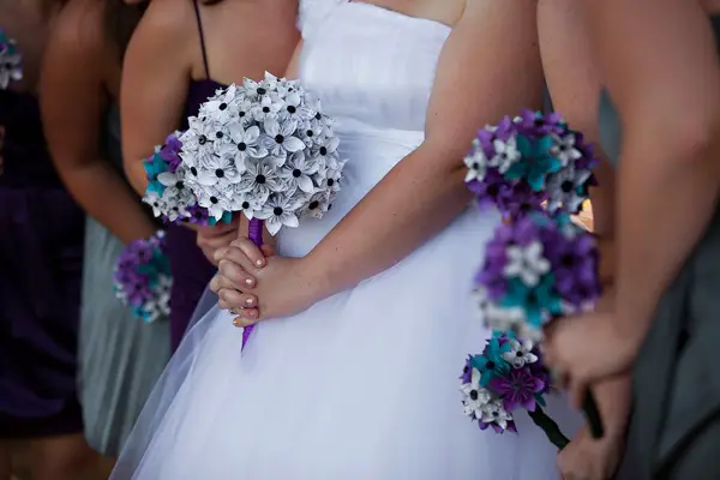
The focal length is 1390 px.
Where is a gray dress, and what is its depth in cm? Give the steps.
Position in the image: (113, 337)
Opposite edges: (111, 109), (118, 453)
Apparent size = √((118 − 111)² + (453 − 109)²) = 344 px
Actual size ≈ 65.0 cm
Distance from the camera = focal length × actual size / apparent size = 1390 × 65.0 / 344 = 262.6 cm
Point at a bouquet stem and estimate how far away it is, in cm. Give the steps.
Position in the image: (258, 241)
Opposite edges: (243, 348), (257, 219)
Apparent size = √((257 − 243)² + (348 − 219)²) = 130 px
Actual size ≈ 18.5 cm
Distance from the camera = focal length × actual size / apparent size = 1390 × 18.5 / 130 = 197.8 cm
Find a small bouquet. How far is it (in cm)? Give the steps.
Position in the image: (262, 155)
Opposite edges: (226, 90), (298, 225)
Apparent size = √((298 − 226)² + (225 − 90)²) = 153 px
Actual size ≈ 20.3 cm
Distance from the camera = focal length × actual size / apparent size = 1390 × 20.3 / 153 = 184.4 cm
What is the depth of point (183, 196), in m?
2.061
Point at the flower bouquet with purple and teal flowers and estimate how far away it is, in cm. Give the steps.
Position in the image: (539, 279)
Opposite edges: (527, 214), (597, 437)
Apparent size = √((597 − 527)² + (437 − 214)²) = 234 px
Actual size ≈ 25.2 cm
Distance from the camera = focal length × actual size / apparent size = 1390 × 25.2 / 234 = 149.7 cm
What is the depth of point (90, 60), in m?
2.497
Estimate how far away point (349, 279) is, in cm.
187.8
